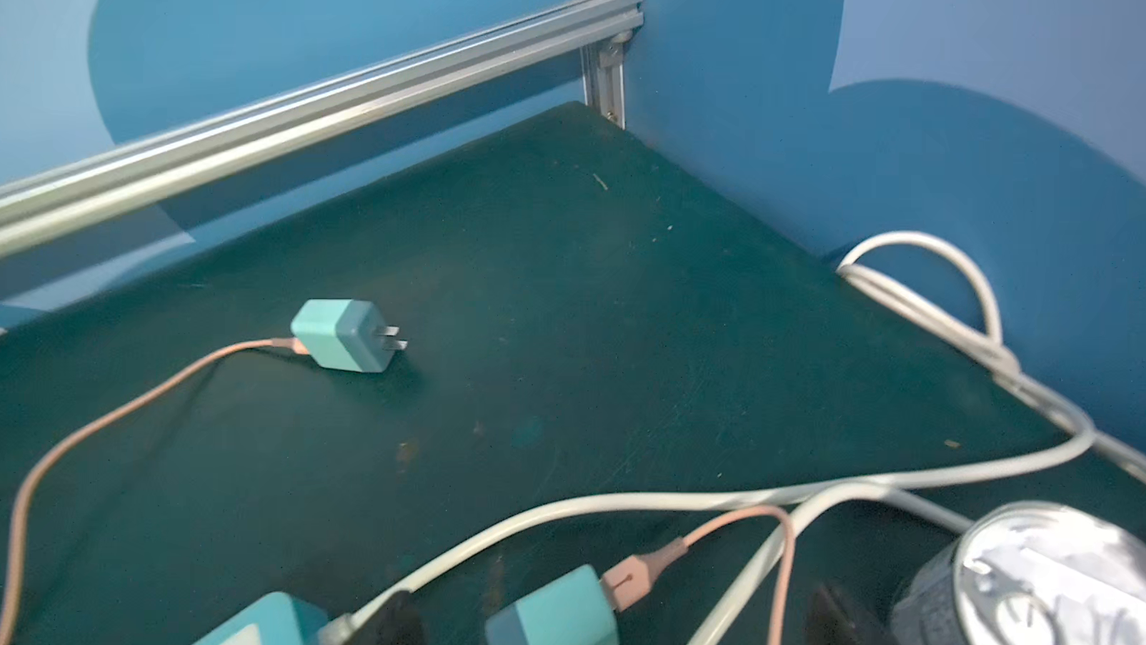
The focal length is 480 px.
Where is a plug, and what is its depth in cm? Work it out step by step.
Pixel: (341, 332)
Endpoints: (345, 369), (352, 300)
Size in the image = sqrt((352 - 345)**2 + (369 - 300)**2) = 69 px
Real size ~ 4.2 cm
Distance from the camera = focal length * real size / size in the image = 480 * 4.2 / 69 = 29.2 cm
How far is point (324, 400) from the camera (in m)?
0.311
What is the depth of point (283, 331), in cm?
35.4
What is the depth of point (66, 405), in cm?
32.3
